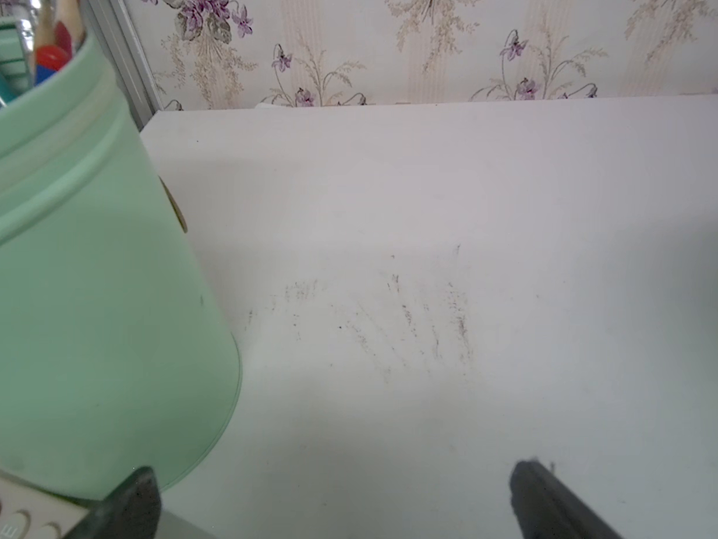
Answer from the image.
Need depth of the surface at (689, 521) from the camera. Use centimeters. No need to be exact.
16 cm
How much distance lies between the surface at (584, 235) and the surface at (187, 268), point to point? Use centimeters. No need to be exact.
25 cm
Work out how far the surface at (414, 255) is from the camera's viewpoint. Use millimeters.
263 mm
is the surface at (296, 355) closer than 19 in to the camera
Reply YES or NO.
YES
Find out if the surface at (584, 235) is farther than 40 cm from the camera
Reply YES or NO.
NO
